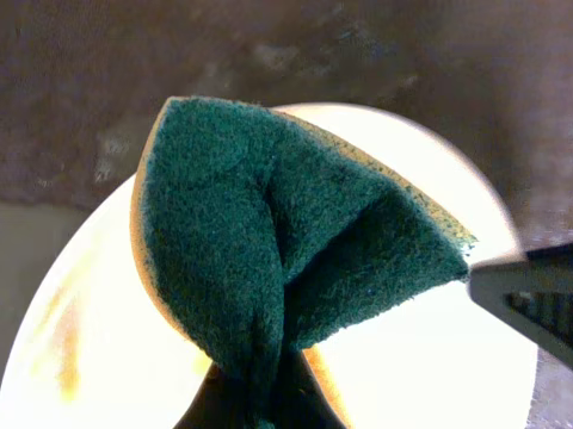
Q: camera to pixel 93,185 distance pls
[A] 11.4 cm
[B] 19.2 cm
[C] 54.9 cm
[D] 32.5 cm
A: [A]
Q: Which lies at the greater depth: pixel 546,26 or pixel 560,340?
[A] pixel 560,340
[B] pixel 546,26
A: [B]
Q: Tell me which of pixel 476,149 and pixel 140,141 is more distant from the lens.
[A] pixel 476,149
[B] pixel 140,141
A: [A]
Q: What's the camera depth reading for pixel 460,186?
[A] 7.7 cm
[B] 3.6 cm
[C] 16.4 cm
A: [C]
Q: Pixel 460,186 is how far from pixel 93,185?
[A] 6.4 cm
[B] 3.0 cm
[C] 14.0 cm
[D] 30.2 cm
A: [C]
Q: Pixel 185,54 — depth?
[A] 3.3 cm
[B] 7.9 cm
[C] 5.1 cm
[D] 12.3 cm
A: [D]
